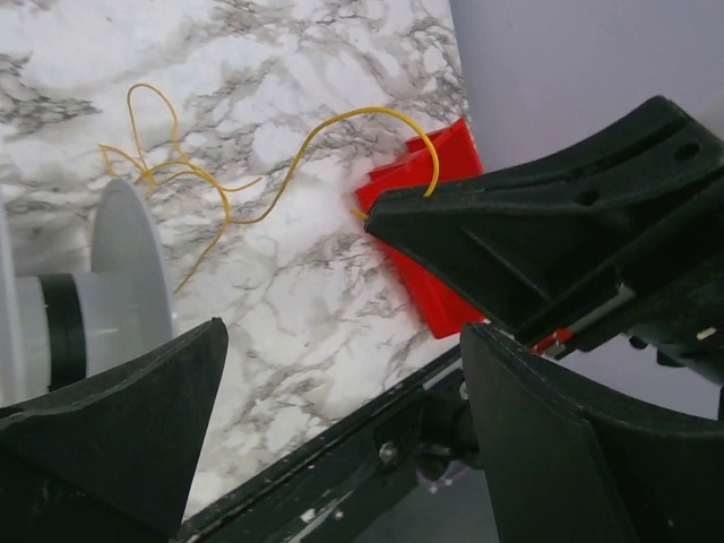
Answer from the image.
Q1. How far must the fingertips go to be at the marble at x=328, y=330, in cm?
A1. Approximately 38.8 cm

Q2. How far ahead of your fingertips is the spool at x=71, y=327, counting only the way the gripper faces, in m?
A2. Approximately 0.053 m

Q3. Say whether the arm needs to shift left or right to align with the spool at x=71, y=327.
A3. Left

